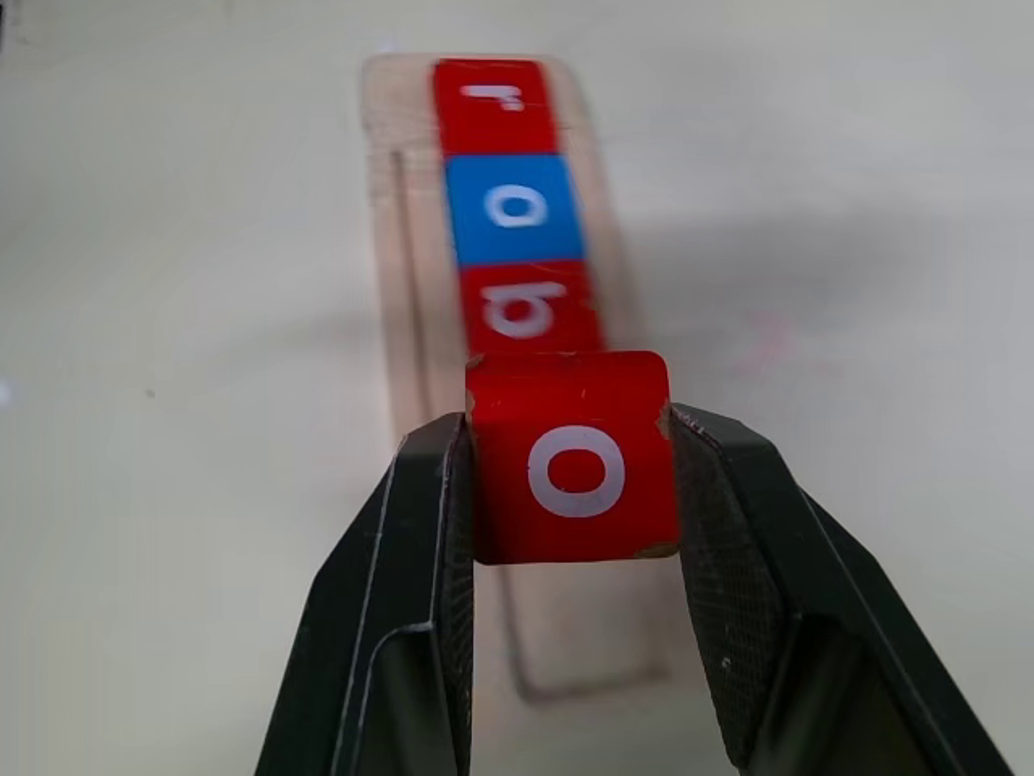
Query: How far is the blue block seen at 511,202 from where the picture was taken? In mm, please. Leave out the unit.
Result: 154
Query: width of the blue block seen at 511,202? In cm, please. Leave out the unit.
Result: 3.1
